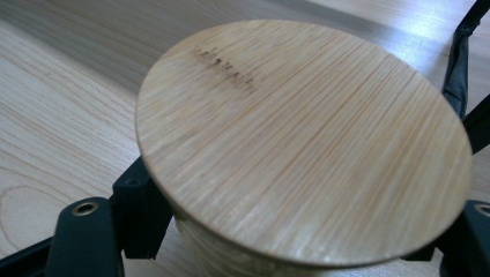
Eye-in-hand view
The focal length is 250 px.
- Can I get the width of the lid? I need it in metres. Roughly is fine.
= 0.06
